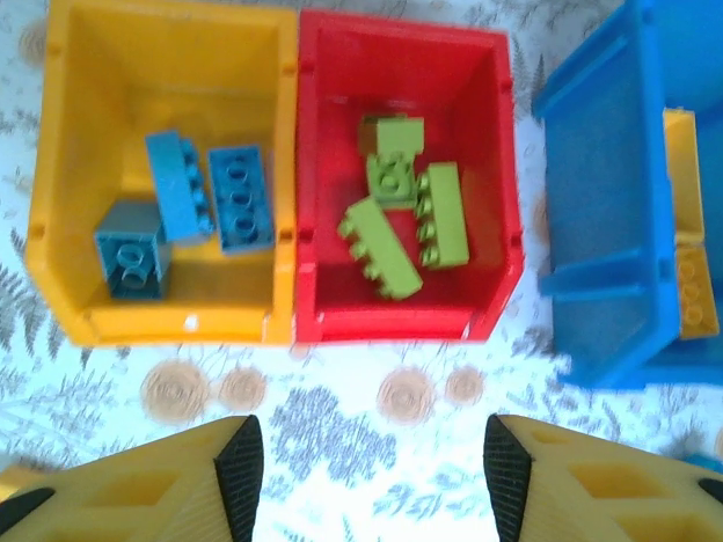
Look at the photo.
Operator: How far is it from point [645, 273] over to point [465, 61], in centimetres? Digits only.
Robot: 16
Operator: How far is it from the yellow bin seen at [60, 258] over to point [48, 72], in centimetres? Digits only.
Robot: 9
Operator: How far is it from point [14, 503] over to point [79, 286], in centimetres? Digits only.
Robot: 20
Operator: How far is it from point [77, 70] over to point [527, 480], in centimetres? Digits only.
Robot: 27
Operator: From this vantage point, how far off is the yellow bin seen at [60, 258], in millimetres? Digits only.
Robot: 217
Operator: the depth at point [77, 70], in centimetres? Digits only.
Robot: 23
